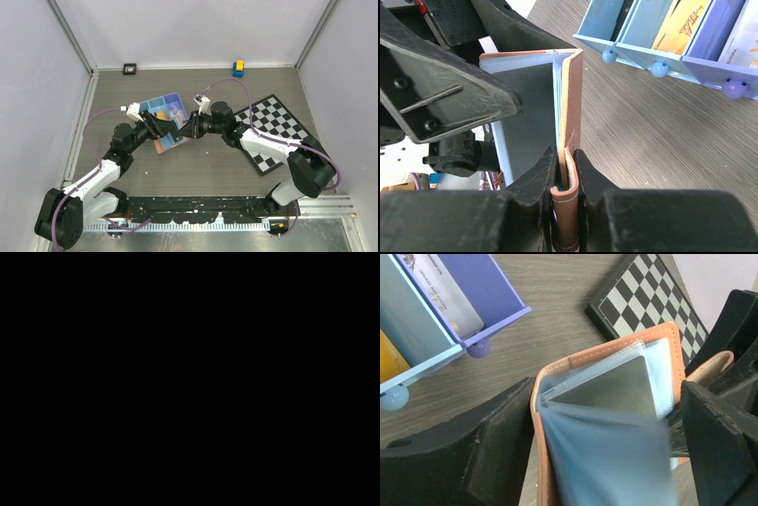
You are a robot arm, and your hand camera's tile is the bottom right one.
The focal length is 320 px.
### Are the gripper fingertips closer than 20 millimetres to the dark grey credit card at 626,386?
yep

